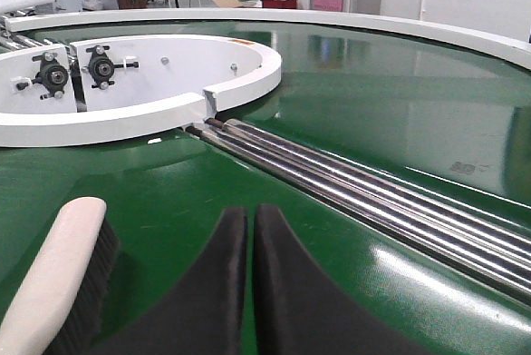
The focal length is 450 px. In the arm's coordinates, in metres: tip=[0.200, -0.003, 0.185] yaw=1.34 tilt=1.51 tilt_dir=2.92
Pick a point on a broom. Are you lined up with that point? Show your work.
Broom: pixel (51, 279)
Going straight down, the gripper lands at: (249, 238)
Gap right in the image ~ -0.121 m
Gap up in the image ~ 0.117 m (measured in the arm's xy plane; from this camera angle, the point appears below the landing spot)
Image right, in the arm's axes = (cos(yaw), sin(yaw)) = (cos(1.34), sin(1.34)) = (0.229, 0.973)
Image up, in the arm's axes = (-sin(yaw), cos(yaw)) = (-0.973, 0.229)
Move = gap right * image right + gap up * image up = -0.121 * (0.229, 0.973) + 0.117 * (-0.973, 0.229) = (-0.142, -0.091) m
Target = tip + move = (0.200, -0.003) + (-0.142, -0.091) = (0.058, -0.094) m
Length of the move = sqrt((-0.142)**2 + (-0.091)**2) = 0.169 m
Lined up (within 0.02 m)? 0.169 >= 0.02, so no
